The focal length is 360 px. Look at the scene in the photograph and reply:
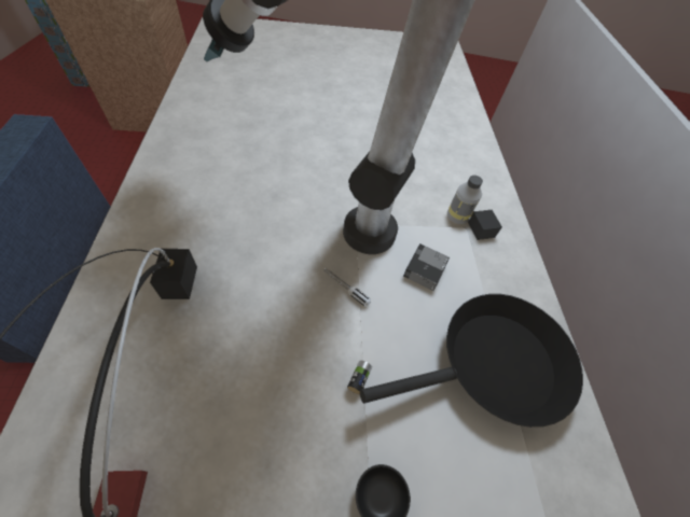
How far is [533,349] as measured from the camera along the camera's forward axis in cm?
68.9

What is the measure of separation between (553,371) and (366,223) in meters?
0.448

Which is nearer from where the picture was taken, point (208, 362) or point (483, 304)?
point (208, 362)

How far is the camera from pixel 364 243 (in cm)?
76.0

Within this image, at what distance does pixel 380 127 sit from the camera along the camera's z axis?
0.571 meters

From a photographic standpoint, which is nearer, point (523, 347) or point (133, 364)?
point (133, 364)

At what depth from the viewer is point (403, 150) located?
1.912ft

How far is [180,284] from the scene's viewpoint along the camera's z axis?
2.118ft

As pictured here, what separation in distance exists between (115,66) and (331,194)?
1.808m

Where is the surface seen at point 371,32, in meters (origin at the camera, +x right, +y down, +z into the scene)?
(0.101, -0.861, 1.381)

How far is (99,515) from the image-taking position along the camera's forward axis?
478mm

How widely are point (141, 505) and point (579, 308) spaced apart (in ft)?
3.884

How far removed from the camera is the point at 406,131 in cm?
55.1

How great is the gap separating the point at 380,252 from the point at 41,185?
1.403 metres

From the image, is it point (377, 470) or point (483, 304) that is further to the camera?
point (483, 304)

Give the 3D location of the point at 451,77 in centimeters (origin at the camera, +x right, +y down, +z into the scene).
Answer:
(36.5, -62.4, 124.5)

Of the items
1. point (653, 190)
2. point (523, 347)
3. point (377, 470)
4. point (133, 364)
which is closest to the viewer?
point (377, 470)

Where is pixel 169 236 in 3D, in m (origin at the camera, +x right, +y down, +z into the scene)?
(-0.373, -0.047, 0.772)

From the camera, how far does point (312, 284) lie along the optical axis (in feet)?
2.409

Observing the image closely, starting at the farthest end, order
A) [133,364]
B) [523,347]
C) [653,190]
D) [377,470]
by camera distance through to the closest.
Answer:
[653,190], [523,347], [133,364], [377,470]

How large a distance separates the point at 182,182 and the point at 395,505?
78.5 centimetres

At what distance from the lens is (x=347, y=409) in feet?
1.982

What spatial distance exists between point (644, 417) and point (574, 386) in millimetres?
449
